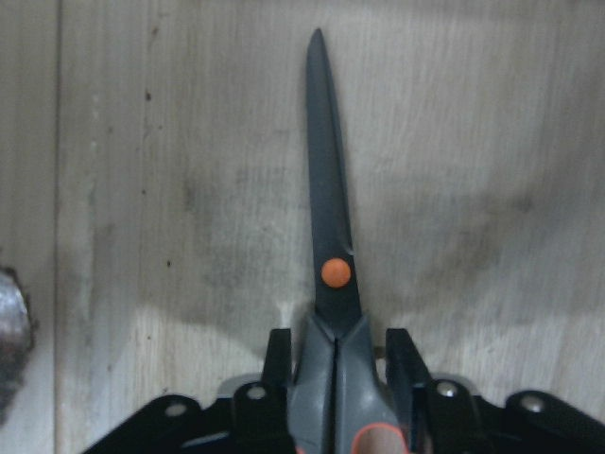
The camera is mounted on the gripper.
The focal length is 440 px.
Q: What vertical offset, in the gripper frame, lies between the blades near (326, 218) and the gripper's approach axis?
Options: 6 cm up | 6 cm down
A: 6 cm up
